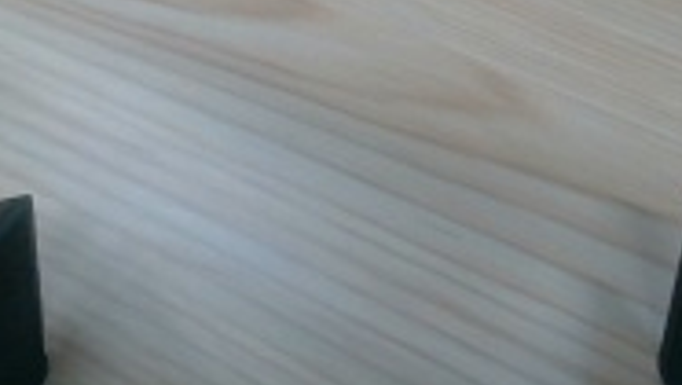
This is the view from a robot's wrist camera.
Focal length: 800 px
Measured from the camera, the spot at pixel (537, 108) is 123 mm away.
Measured from the camera, the spot at pixel (9, 342) is 77 mm away.
Measured from the camera, the spot at pixel (467, 317) is 106 mm away.
Measured from the camera, the spot at pixel (67, 313) is 102 mm away.
Measured from the camera, the spot at pixel (467, 174) is 117 mm away.
Measured from the camera, the spot at pixel (152, 383) is 99 mm away.
